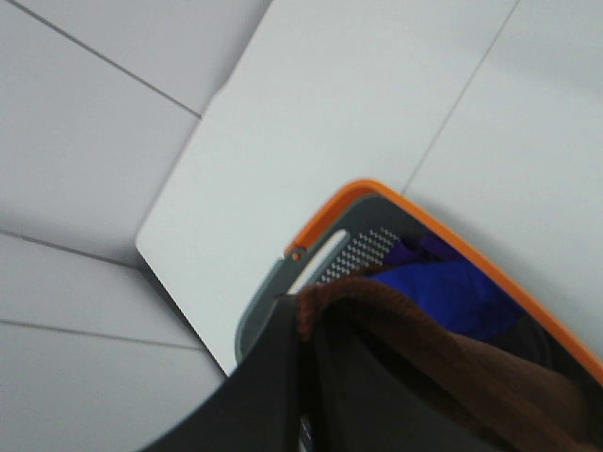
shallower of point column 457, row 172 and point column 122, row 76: point column 457, row 172
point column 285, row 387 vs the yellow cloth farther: not in frame
